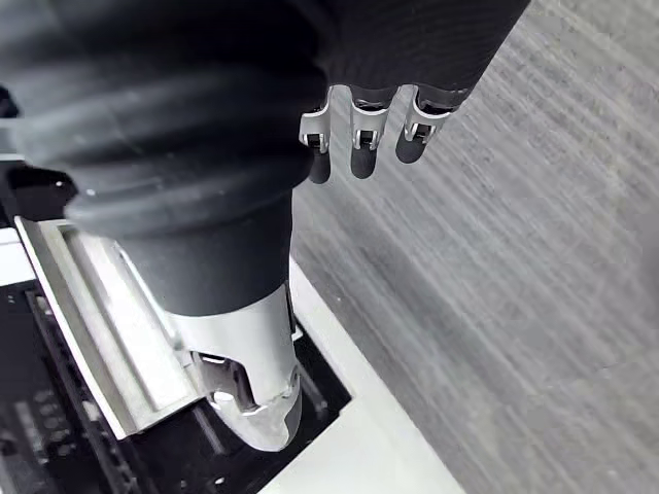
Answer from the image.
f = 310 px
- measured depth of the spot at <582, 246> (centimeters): 49.4
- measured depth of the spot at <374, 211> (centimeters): 75.0
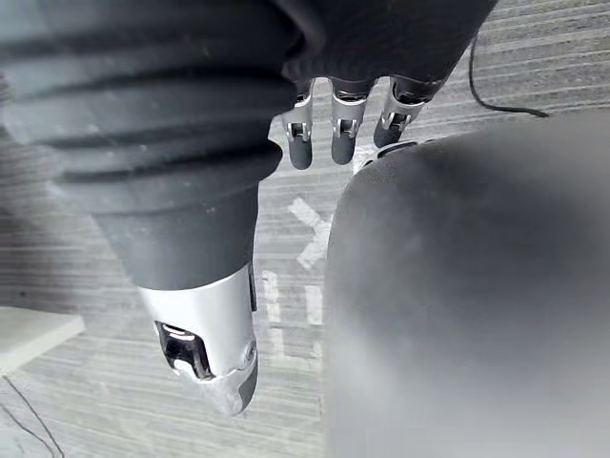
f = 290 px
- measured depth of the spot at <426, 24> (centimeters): 7.2
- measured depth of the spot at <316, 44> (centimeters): 6.7
